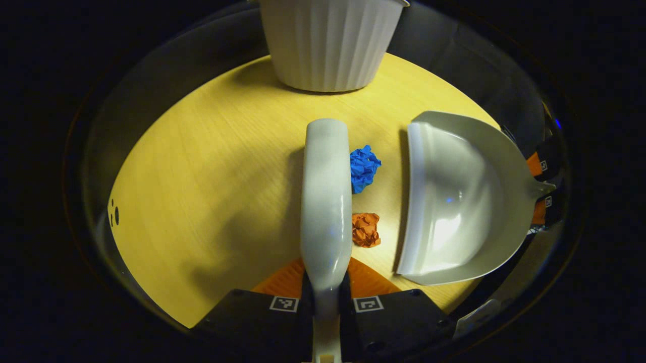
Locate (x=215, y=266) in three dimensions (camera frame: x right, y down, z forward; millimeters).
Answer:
(-124, 108, 134)

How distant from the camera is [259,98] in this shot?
210mm

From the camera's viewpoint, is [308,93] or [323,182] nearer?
[323,182]

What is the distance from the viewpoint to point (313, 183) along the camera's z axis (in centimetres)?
11.1

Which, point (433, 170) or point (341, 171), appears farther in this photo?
point (433, 170)

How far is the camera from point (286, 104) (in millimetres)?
206

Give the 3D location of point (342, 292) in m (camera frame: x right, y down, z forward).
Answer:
(0.013, 0.079, 0.081)

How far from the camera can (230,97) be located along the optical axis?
0.21 m

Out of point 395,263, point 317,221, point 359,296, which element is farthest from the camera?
point 395,263

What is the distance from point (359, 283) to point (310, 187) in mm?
83

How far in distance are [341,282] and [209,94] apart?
1.308 feet

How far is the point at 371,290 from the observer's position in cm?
7.6

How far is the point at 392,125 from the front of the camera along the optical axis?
0.20m

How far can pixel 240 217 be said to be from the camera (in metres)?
0.15

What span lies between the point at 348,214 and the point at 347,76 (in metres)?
0.21

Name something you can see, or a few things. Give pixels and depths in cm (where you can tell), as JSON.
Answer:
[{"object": "small broom", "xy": [326, 201], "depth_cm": 10.6}, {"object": "white ribbed garbage bin", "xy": [329, 43]}]

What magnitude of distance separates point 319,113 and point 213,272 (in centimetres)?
26.8

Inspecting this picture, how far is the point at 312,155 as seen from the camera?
11.8 cm
